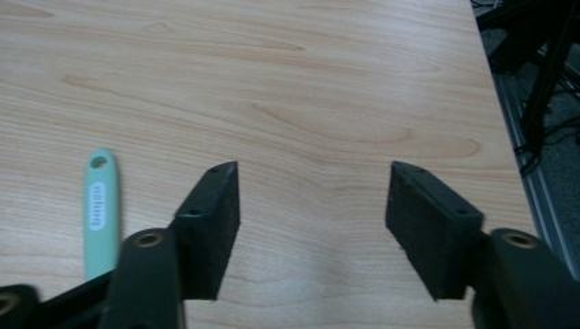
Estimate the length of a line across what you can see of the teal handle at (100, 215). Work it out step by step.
Real span ≈ 1.5 cm
Edges: (84, 215), (118, 215)
Span in the image = 118 − 84 = 34 px
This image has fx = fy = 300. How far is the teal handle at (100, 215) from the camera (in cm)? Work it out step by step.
Depth = focal length × real span / span in the image = 300 × 1.5 / 34 = 13.2 cm
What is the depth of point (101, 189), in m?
0.142
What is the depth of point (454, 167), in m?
0.172
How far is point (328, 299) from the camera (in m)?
0.133
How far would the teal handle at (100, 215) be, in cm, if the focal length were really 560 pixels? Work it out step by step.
Depth = focal length × real span / span in the image = 560 × 1.5 / 34 = 24.7 cm
